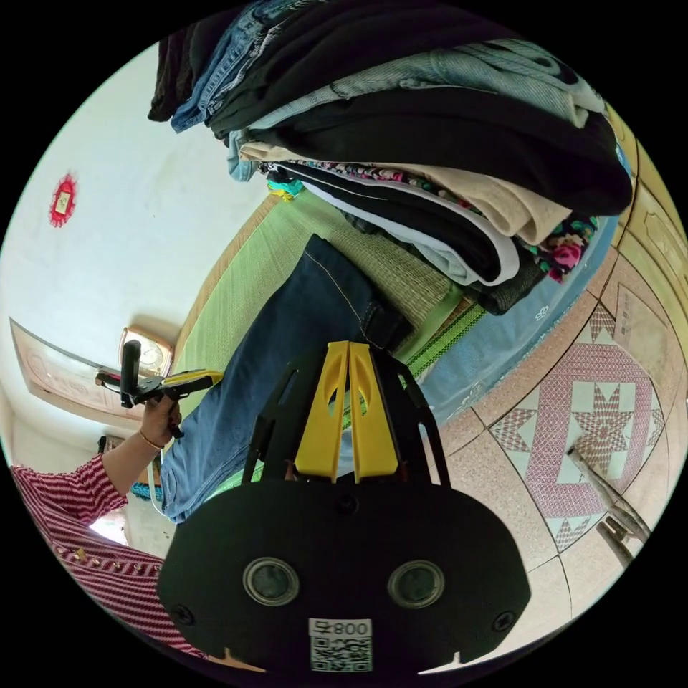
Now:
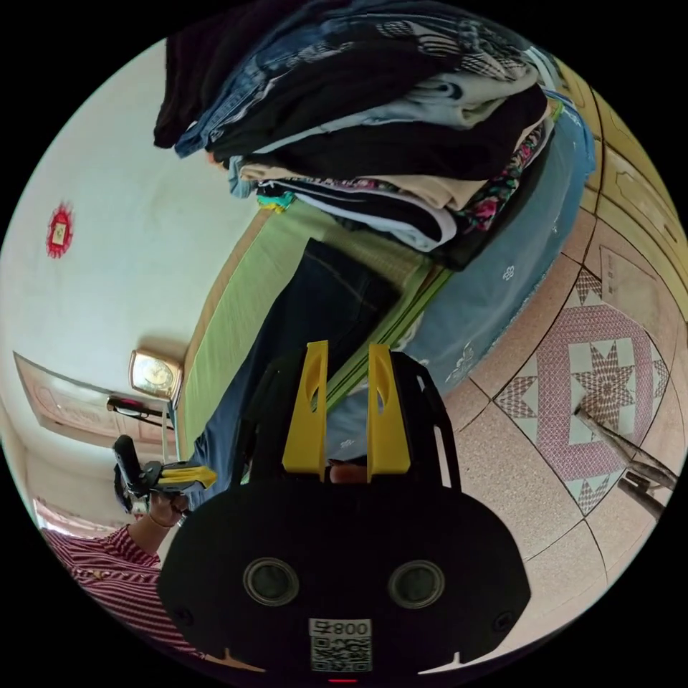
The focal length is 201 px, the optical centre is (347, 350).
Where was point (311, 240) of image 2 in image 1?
[314, 237]
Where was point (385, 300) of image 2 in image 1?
[394, 334]
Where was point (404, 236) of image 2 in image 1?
[432, 255]
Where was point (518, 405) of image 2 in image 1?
[513, 437]
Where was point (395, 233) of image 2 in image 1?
[420, 248]
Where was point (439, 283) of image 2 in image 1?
[466, 322]
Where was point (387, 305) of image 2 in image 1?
[398, 337]
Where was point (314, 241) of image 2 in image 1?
[318, 238]
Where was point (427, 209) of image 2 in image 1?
[485, 231]
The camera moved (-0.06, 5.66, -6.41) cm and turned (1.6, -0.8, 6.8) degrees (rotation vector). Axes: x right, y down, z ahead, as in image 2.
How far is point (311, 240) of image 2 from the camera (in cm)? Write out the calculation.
Same point in image 1: (314, 237)
Lens distortion: too large to triangulate
Depth ≈ 46.9 cm
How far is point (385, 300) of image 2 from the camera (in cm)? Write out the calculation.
Same point in image 1: (394, 334)
Lens distortion: small
With the camera's turn undone = (394, 334) rotated by (-1.6, 0.8, -6.8) degrees = (395, 334)
Disparity in y = 334 - 300 = 34 px
Pixels from centre = 334 - 350 = -16 px
Depth = (focal length · move down - pixels from centre · move ahead) / disparity = (201 · 5.66 - (-16) · (-6.41)) / 34 = (1137.66 - 102.56) / 34 = 1035.1 / 34 = 30.4 cm
